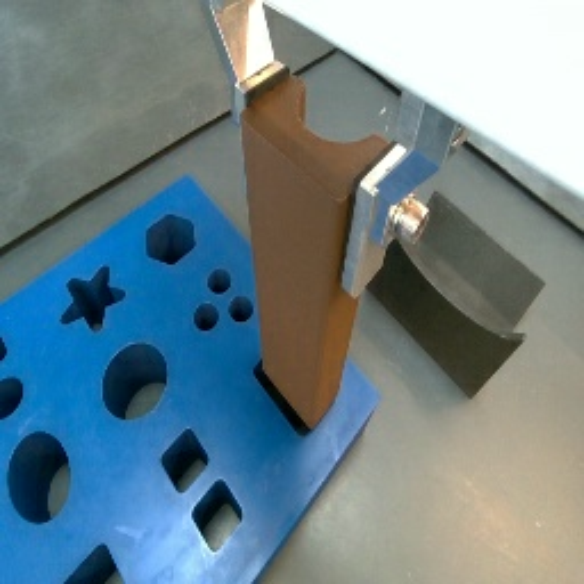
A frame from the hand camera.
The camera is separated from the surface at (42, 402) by 0.225 metres.
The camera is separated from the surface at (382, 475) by 0.265 metres.
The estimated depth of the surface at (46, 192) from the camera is 0.344 metres.
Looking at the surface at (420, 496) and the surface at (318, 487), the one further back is the surface at (420, 496).
